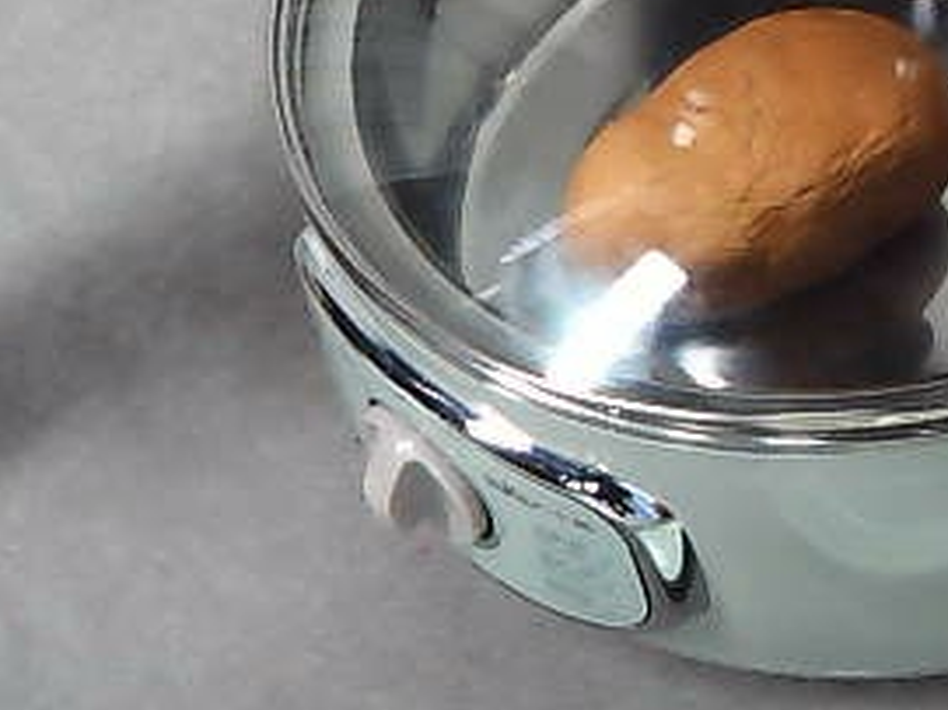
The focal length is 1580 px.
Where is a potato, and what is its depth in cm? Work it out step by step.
Pixel: (795, 141)
Edges: (617, 271), (927, 50)
Size in pixels = √((927 − 617)² + (271 − 50)²) = 381 px
True size ≈ 8.1 cm
Distance from the camera = focal length × true size ÷ size in pixels = 1580 × 8.1 ÷ 381 = 33.6 cm
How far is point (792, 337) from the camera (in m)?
0.384
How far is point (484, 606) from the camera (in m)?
0.430
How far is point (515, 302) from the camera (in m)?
0.415
